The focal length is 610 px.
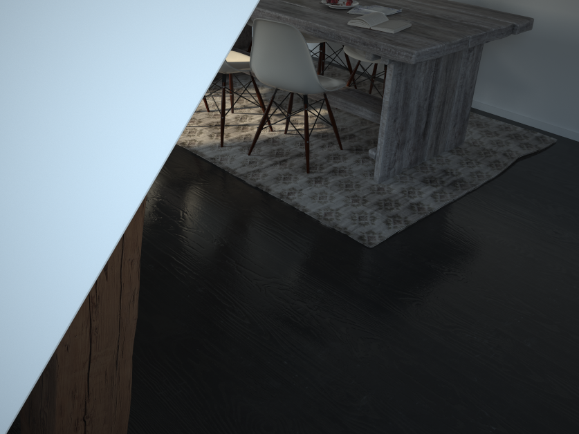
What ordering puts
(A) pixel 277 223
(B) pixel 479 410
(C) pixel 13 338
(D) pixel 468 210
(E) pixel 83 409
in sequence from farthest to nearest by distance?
(D) pixel 468 210, (A) pixel 277 223, (B) pixel 479 410, (E) pixel 83 409, (C) pixel 13 338

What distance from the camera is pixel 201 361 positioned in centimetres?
206

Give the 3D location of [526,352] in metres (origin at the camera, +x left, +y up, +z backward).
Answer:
(-0.83, -0.48, -2.16)

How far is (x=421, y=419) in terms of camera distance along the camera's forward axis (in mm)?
1882

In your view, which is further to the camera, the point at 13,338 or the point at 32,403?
the point at 32,403

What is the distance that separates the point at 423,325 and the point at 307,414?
62 cm

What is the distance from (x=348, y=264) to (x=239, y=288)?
49 centimetres

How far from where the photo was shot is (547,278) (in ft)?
8.40

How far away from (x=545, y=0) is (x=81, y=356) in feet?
12.0

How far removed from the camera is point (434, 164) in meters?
3.46

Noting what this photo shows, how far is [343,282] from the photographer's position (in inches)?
97.3

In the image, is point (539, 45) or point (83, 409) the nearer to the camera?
point (83, 409)

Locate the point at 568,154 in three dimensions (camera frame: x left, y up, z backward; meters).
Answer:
(-1.69, 0.38, -3.69)

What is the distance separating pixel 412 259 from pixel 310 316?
0.60m

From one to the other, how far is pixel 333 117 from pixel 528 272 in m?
1.41

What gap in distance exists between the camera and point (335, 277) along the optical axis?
250cm

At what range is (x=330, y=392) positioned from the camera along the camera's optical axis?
196 cm

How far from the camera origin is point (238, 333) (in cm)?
219

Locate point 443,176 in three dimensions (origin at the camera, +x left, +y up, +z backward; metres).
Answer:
(-0.84, 0.22, -3.33)

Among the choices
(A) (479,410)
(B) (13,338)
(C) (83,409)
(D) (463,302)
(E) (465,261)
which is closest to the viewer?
(B) (13,338)

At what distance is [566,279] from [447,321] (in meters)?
0.64

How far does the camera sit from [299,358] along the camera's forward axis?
2.09 meters

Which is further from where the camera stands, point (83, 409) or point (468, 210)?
point (468, 210)
